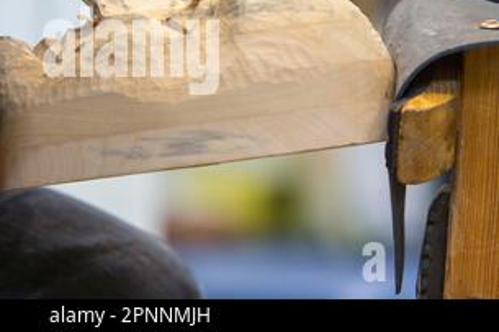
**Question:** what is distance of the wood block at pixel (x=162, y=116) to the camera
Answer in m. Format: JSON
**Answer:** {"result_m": 1.071}

